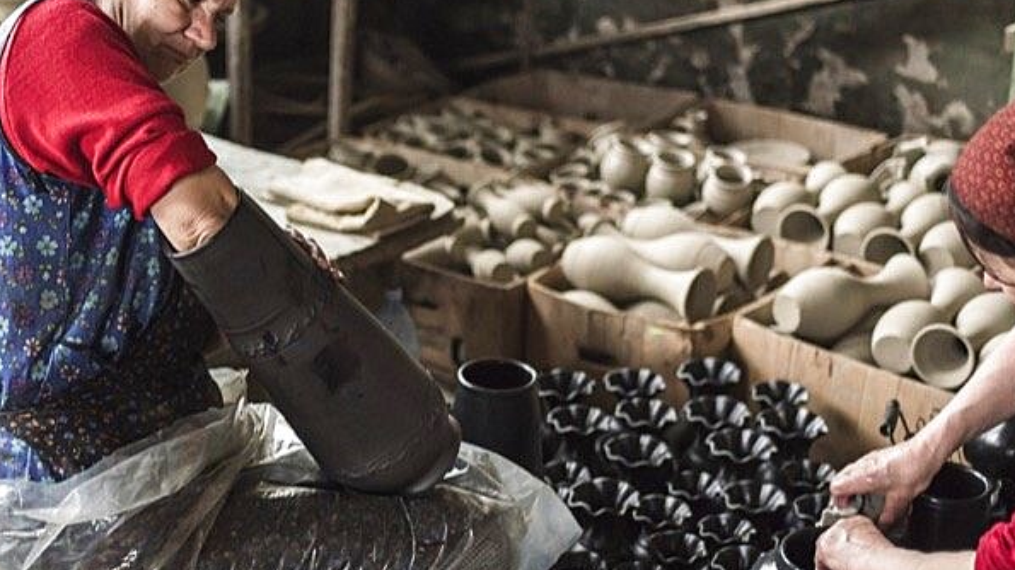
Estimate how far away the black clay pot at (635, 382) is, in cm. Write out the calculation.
Opposite edges: (602, 384), (667, 384)
True span ~ 14.8 cm
Span in pixels = 667 - 602 = 65 px
Focal length ~ 1620 px
Depth = focal length * true span / span in pixels = 1620 * 14.8 / 65 = 368.9 cm
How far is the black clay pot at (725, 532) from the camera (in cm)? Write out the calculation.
Opposite edges: (696, 530), (759, 530)
True span ~ 12.1 cm
Span in pixels = 759 - 696 = 63 px
Depth = focal length * true span / span in pixels = 1620 * 12.1 / 63 = 311.1 cm
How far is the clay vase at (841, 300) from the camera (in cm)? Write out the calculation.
Opposite edges: (776, 328), (917, 259)
True span ~ 37.2 cm
Span in pixels = sqrt((917 - 776)**2 + (328 - 259)**2) = 157 px
Depth = focal length * true span / span in pixels = 1620 * 37.2 / 157 = 383.8 cm
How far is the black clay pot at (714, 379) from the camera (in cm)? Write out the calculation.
Opposite edges: (676, 378), (743, 373)
True span ~ 15.3 cm
Span in pixels = sqrt((743 - 676)**2 + (378 - 373)**2) = 67 px
Depth = focal length * true span / span in pixels = 1620 * 15.3 / 67 = 369.9 cm
